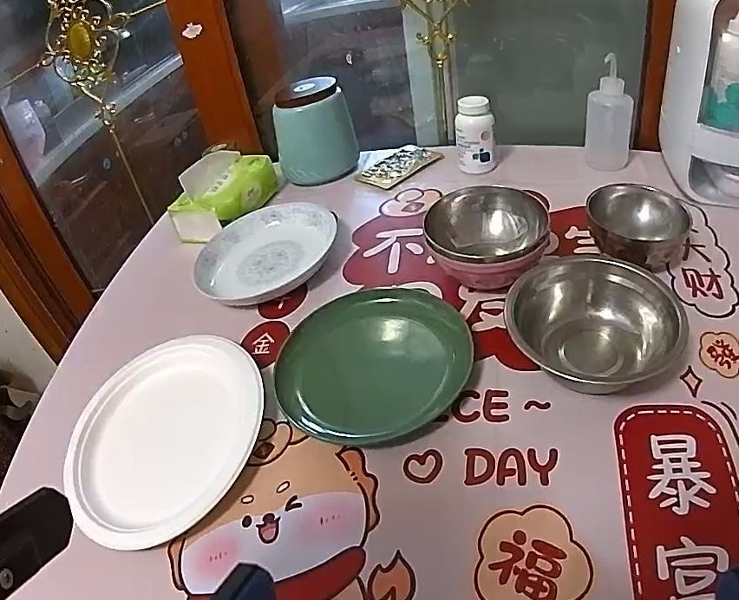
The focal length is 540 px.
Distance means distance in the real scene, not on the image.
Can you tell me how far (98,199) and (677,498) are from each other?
1182 mm

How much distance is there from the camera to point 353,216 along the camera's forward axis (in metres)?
0.673

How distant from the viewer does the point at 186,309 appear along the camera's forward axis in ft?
2.007

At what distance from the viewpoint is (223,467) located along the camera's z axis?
420 millimetres

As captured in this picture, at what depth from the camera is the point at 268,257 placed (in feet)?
2.091

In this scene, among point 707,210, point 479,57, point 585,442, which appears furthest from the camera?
point 479,57

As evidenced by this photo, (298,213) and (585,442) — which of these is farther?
(298,213)

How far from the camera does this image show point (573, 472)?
1.159 ft

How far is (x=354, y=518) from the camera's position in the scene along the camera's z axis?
36.8 cm

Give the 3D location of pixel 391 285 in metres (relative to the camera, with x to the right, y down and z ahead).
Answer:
(0.023, -0.015, 0.555)

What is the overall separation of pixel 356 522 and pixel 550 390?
0.190 m

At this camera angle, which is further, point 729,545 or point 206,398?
point 206,398

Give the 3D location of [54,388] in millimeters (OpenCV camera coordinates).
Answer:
(-401, 83, 575)

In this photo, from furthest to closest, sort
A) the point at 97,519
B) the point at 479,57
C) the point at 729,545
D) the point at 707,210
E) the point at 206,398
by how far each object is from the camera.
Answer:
the point at 479,57 > the point at 707,210 > the point at 206,398 > the point at 97,519 > the point at 729,545

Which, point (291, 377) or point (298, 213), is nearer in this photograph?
point (291, 377)

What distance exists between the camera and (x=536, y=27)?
66.7cm

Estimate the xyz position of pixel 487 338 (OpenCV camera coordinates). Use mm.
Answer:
(107, 34, 471)

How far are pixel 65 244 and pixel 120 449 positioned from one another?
0.905 meters

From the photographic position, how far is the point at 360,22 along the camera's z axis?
71.8cm

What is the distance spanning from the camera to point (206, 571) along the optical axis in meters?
0.360

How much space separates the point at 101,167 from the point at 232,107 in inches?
15.31

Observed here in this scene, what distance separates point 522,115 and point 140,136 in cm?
69.8

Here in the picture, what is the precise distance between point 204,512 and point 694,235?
1.914ft
